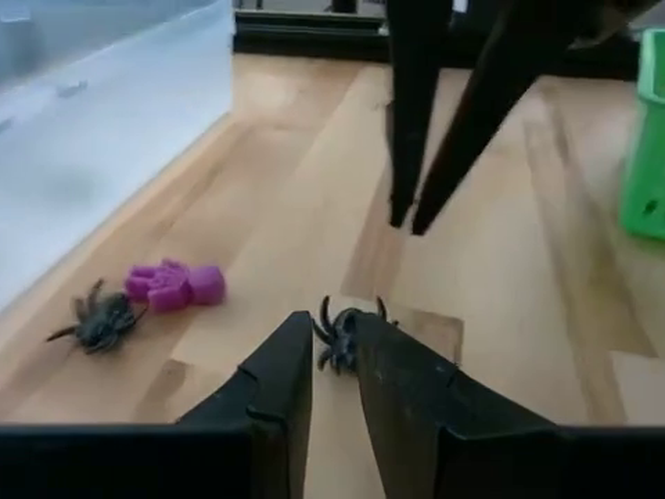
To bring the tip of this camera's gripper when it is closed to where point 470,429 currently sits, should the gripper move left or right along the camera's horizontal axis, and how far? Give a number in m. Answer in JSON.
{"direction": "right", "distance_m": 0.017}

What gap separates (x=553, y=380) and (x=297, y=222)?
0.112 m

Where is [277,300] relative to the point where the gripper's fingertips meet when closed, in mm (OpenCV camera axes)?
(-20, -2, 49)

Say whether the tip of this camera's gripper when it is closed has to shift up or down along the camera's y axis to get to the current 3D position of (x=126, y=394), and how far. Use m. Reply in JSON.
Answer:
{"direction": "down", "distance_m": 0.022}

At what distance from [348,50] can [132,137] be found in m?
0.236

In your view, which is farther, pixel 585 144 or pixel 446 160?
pixel 585 144

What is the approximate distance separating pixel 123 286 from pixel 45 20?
0.273 metres

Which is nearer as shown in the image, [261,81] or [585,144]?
[585,144]

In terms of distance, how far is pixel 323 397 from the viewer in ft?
0.420

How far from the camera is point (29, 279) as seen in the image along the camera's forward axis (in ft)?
0.519

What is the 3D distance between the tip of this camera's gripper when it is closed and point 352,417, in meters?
0.030

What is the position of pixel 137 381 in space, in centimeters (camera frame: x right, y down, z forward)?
(-5.8, 4.0, 12.9)

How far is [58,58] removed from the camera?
1.081 ft

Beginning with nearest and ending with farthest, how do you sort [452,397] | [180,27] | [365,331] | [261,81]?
[452,397] < [365,331] < [180,27] < [261,81]

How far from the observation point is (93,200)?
0.600 feet

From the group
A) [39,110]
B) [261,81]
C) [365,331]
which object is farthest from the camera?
[261,81]

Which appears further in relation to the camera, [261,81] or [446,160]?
[261,81]

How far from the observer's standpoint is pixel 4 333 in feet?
0.462

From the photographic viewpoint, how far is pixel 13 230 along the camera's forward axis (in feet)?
0.477

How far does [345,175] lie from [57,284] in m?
0.139

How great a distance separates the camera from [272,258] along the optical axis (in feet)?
0.579

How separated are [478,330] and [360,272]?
0.046 metres

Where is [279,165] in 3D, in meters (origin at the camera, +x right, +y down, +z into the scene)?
(-0.029, -0.044, 0.236)

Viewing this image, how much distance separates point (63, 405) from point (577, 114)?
317 mm

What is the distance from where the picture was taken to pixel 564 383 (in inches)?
5.34

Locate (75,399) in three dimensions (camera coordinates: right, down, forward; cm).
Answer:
(-7.5, 4.4, 12.3)

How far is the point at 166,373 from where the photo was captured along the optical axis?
0.132 meters
